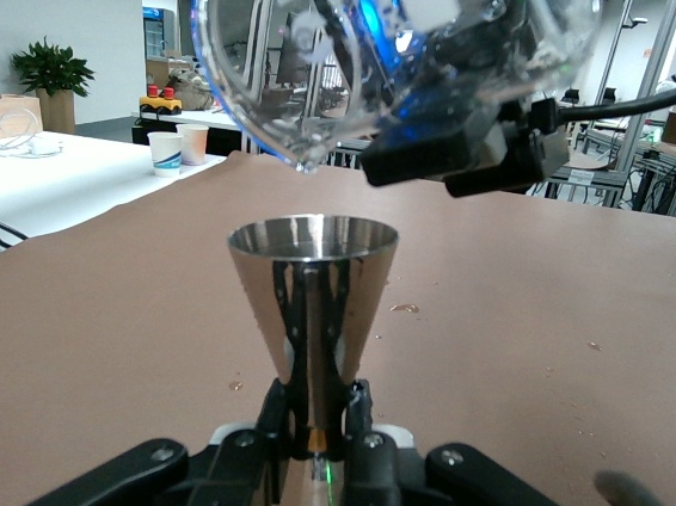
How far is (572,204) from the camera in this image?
1085 millimetres

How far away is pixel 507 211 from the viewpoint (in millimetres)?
964

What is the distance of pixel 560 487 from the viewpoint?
310 millimetres

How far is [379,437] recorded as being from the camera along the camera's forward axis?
120 millimetres

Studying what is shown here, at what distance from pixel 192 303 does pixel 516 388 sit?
329 millimetres

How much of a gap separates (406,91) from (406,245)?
556 mm

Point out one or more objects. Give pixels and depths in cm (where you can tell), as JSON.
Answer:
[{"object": "beaker", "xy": [405, 39]}, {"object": "shiny metal cone-shaped cup", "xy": [312, 302], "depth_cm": 11.2}]

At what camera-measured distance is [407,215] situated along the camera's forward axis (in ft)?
2.83

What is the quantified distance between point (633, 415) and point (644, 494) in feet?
0.30

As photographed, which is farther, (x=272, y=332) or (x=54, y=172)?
(x=54, y=172)

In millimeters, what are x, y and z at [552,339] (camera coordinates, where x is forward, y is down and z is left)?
(493, 93, -231)

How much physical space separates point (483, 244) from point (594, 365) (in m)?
0.33

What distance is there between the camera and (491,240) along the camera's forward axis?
0.78 meters

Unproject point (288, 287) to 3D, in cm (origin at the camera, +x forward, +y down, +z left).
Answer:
(11.1, 0.8, 1.2)

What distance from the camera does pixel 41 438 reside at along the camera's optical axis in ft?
1.01

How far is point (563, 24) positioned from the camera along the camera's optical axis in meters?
0.16

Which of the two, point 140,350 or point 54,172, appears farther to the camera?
point 54,172

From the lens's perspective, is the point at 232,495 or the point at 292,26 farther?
the point at 292,26
